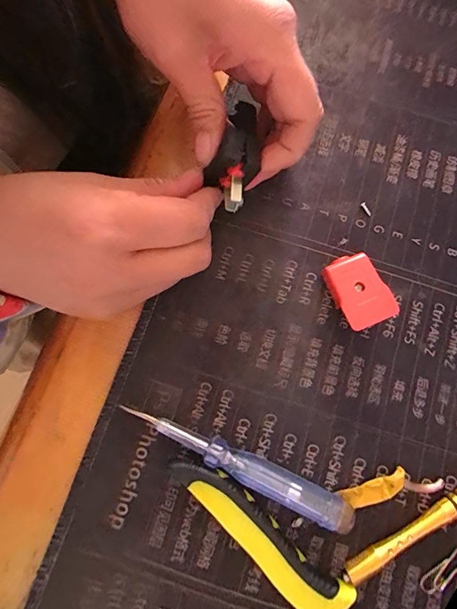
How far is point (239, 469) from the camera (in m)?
0.179
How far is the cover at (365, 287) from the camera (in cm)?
20.8
